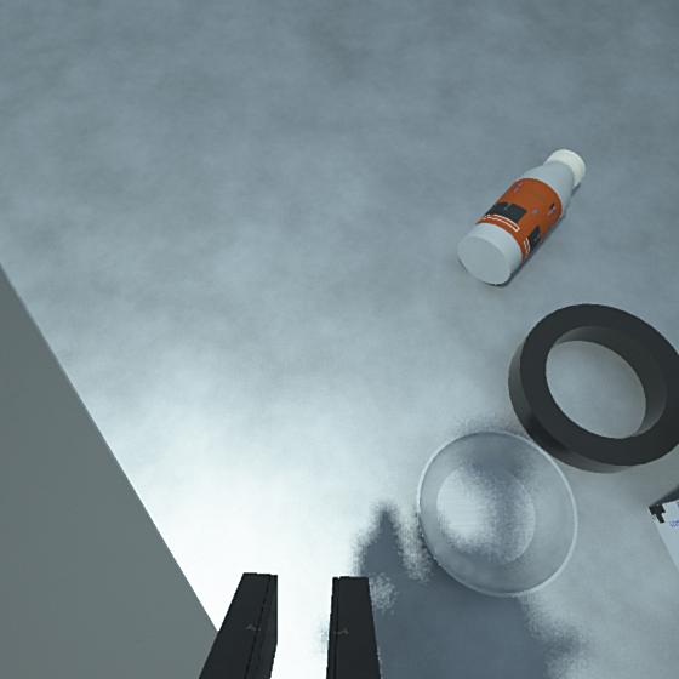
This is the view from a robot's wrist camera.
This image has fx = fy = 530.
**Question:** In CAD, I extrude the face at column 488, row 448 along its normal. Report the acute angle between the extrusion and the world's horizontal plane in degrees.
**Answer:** 37

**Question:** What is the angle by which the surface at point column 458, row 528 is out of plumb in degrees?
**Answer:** 90

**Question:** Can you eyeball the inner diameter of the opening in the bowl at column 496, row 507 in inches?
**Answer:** 3

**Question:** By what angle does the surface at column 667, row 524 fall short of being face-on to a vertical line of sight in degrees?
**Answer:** 90

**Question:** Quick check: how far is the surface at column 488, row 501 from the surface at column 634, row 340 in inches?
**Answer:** 6

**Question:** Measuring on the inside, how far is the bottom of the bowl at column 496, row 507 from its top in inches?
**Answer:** 1

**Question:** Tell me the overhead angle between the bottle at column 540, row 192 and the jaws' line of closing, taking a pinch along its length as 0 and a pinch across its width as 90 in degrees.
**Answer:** 51

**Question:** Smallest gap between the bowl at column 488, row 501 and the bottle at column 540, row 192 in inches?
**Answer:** 4

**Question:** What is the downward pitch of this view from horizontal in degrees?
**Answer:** 65

